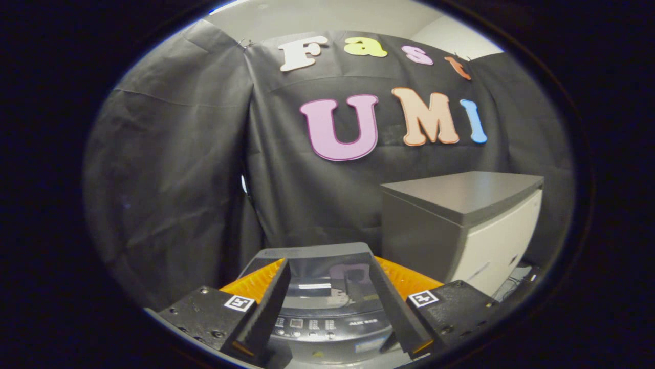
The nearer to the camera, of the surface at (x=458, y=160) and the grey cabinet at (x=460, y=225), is the grey cabinet at (x=460, y=225).
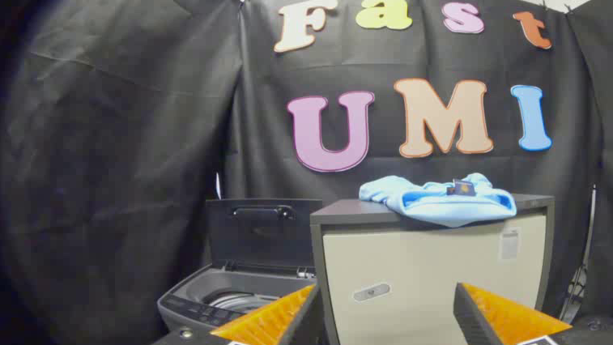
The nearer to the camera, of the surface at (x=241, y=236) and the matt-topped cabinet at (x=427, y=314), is the matt-topped cabinet at (x=427, y=314).
